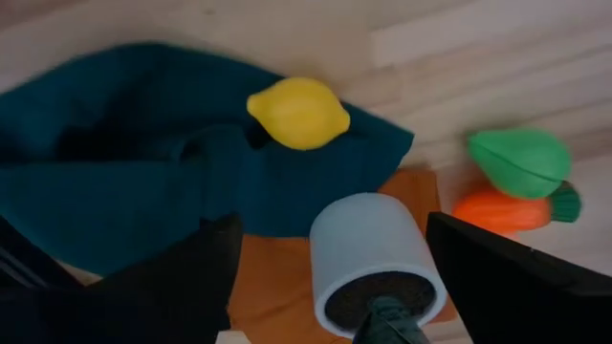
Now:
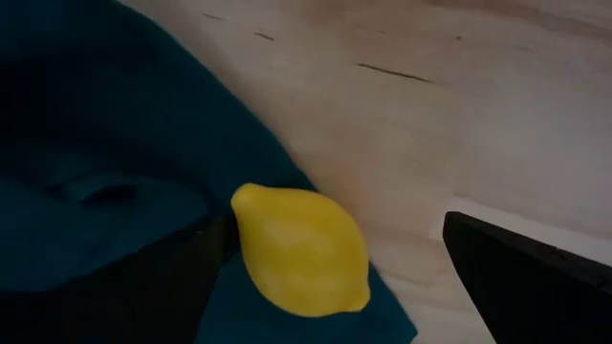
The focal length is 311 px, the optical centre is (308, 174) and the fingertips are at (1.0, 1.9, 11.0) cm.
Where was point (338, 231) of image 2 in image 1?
[313, 91]
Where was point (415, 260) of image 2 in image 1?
[379, 87]
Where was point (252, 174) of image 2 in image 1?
[249, 91]
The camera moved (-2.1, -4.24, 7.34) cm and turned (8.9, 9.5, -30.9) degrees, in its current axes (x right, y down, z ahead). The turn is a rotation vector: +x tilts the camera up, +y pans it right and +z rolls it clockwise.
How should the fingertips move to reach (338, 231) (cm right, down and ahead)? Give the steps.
In image 1: (313, 91)
Lens distortion: small
Without the rotation = (313, 91) rotated by (-8.9, -9.5, 30.9) degrees = (293, 139)
Disparity in y = 139 − 231 = -92 px
Pixels from centre = 139 − 174 = -35 px
Depth = (focal length × move down − pixels from centre × move ahead) ÷ disparity = (311 × (-4.24) − (-35) × 7.34) ÷ (-92) = (-1318.64 − (-256.9)) ÷ (-92) = -1061.74 ÷ (-92) = 11.5 cm
Right of the camera = (x − centre x) × depth ÷ focal length = (338 − 308) × 11.5 ÷ 311 = 1.1 cm
Down from the camera = (y − centre y) × depth ÷ focal length = (231 − 174) × 11.5 ÷ 311 = 2.1 cm
Offset = (right, down, depth) − fingertips = (1.1, 2.1, 11.5) − (1.0, 1.9, 11.0) = (0.1, 0.2, 0.5) cm
Would closing now pinch that exact spot? yes
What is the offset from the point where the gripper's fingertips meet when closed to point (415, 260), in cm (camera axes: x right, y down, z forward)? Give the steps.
In image 1: (379, 87)
Lens distortion: small
Without the rotation = (379, 87) rotated by (-8.9, -9.5, 30.9) degrees = (348, 170)
Disparity in y = 170 − 260 = -90 px
Pixels from centre = 170 − 174 = -4 px
Depth = (focal length × move down − pixels from centre × move ahead) ÷ disparity = (311 × (-4.24) − (-4) × 7.34) ÷ (-90) = (-1318.64 − (-29.36)) ÷ (-90) = -1289.28 ÷ (-90) = 14.3 cm
Right of the camera = (x − centre x) × depth ÷ focal length = (415 − 308) × 14.3 ÷ 311 = 4.9 cm
Down from the camera = (y − centre y) × depth ÷ focal length = (260 − 174) × 14.3 ÷ 311 = 4.0 cm
Offset = (right, down, depth) − fingertips = (4.9, 4.0, 14.3) − (1.0, 1.9, 11.0) = (3.9, 2.1, 3.3) cm
Would closing now pinch that exact spot? no
